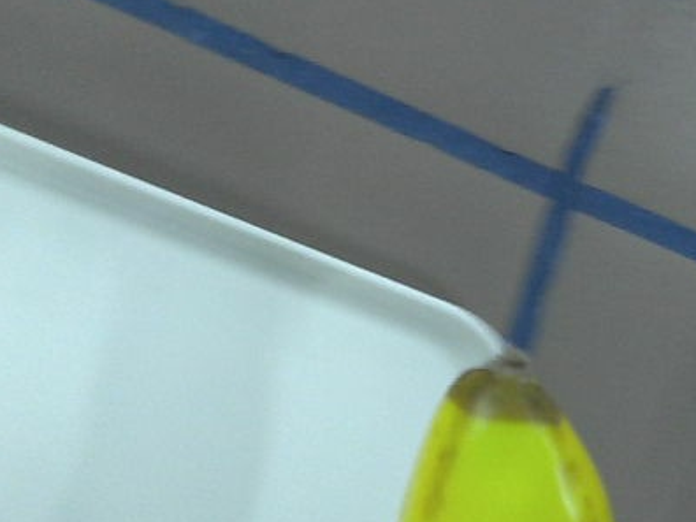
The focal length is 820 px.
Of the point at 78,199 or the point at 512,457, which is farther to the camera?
the point at 78,199

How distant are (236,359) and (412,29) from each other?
121mm

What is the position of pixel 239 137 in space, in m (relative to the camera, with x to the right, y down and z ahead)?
(-0.034, -0.039, 0.262)

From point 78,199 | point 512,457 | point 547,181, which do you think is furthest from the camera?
point 547,181

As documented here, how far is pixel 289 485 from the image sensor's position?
0.850ft

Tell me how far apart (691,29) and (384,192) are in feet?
0.42

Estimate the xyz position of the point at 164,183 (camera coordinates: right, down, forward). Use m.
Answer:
(-0.056, -0.024, 0.260)

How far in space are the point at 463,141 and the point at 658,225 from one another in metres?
0.08

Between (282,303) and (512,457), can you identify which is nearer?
(512,457)

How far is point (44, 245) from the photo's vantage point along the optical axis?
9.93 inches

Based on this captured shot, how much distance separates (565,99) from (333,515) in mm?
159

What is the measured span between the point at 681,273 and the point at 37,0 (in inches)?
8.94

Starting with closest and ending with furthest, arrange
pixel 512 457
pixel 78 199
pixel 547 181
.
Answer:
pixel 512 457 → pixel 78 199 → pixel 547 181

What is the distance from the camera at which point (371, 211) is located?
267 millimetres

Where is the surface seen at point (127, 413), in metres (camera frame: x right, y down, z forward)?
(-0.066, 0.046, 0.254)

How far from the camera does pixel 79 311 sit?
0.25 metres

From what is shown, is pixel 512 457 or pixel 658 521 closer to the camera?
pixel 512 457

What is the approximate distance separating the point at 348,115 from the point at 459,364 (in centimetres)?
8.9

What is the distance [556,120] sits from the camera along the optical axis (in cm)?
27.5

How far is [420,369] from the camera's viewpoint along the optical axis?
26.2 cm

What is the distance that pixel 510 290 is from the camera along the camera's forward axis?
0.893 feet

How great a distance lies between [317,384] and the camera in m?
0.26

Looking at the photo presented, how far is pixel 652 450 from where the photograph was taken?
0.28 metres
